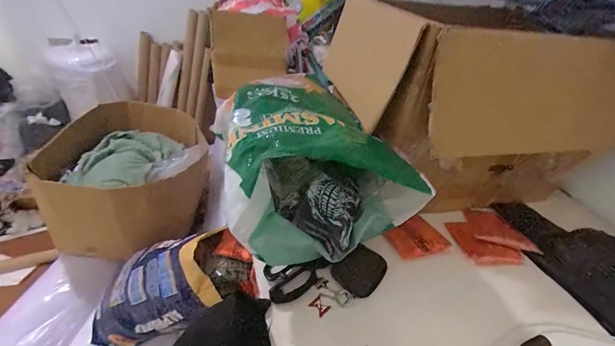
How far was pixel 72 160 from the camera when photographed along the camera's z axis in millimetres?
1647

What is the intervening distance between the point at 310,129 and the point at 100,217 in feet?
4.603

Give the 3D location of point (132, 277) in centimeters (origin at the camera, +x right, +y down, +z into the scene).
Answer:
(-57.8, 34.6, 96.7)

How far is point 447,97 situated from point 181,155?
1140 millimetres

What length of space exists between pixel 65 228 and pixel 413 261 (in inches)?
65.02

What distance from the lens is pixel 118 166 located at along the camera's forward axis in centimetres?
121.3

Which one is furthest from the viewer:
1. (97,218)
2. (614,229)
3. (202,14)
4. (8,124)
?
(8,124)

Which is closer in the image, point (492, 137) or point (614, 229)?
point (492, 137)

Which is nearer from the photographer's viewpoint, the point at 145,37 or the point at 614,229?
the point at 614,229

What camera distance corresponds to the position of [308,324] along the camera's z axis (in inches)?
24.29

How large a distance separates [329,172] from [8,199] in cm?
198.9

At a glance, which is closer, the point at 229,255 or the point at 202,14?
the point at 229,255

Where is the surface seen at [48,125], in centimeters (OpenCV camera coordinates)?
(-145.7, -26.5, 164.4)

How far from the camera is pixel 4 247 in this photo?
1.666m

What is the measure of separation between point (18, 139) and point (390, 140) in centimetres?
207.8

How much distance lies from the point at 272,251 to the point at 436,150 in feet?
1.253

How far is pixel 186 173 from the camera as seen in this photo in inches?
48.24

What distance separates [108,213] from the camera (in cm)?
140.6

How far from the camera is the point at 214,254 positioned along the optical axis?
0.913m

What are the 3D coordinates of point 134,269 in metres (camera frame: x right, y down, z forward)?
(-0.576, 0.319, 0.972)

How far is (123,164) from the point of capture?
122.7cm

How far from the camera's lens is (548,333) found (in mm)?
518

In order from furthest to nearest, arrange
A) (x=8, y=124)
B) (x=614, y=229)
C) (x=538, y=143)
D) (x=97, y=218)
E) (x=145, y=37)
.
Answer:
(x=145, y=37) > (x=8, y=124) > (x=97, y=218) > (x=614, y=229) > (x=538, y=143)
